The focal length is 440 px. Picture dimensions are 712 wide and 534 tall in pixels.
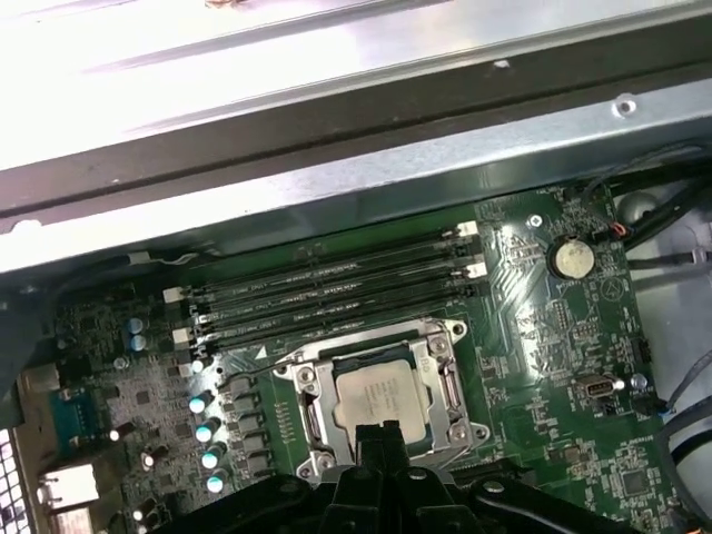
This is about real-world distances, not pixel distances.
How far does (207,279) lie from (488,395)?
0.520ft

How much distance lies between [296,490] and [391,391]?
0.12 m

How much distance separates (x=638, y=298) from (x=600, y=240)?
1.82 inches

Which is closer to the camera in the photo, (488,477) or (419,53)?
(488,477)

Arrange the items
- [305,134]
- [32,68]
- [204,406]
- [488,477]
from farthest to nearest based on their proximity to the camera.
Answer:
1. [32,68]
2. [204,406]
3. [488,477]
4. [305,134]

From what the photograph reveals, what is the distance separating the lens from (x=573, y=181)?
22.6cm

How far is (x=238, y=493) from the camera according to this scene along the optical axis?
0.10 meters

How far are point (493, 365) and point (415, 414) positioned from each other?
0.05 m

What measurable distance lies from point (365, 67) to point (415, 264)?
121mm

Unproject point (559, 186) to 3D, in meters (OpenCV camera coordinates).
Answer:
(0.107, -0.044, 0.228)

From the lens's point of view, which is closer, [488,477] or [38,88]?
[488,477]

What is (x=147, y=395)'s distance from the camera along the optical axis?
22.9 cm

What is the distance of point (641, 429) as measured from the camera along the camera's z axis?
0.23 metres

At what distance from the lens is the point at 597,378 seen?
0.22m

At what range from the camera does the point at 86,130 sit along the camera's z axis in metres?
0.25

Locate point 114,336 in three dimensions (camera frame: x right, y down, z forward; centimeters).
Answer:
(-12.6, 3.4, 23.0)

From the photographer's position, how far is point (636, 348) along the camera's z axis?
22.8 cm

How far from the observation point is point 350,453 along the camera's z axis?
22.1 cm

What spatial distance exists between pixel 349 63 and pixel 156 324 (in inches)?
7.13

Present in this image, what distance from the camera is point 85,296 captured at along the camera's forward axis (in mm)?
231

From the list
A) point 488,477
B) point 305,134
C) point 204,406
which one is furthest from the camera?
point 204,406

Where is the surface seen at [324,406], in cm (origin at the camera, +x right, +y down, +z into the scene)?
(-1.5, 6.8, 22.2)

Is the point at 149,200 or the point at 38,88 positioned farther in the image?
the point at 38,88
